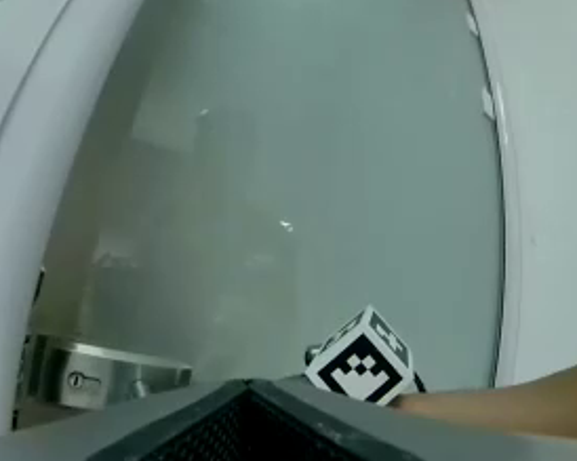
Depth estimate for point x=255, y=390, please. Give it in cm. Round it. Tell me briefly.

10 cm or so.

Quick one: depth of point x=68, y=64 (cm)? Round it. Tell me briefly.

About 14 cm.

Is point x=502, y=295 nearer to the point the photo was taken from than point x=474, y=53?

yes

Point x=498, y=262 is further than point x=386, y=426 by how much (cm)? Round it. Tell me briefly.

It's 63 cm deeper.

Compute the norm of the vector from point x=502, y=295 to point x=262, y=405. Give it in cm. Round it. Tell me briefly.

Roughly 80 cm.

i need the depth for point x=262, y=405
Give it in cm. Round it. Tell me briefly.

It's 10 cm away.

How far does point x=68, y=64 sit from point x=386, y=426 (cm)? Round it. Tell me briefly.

They're about 22 cm apart.

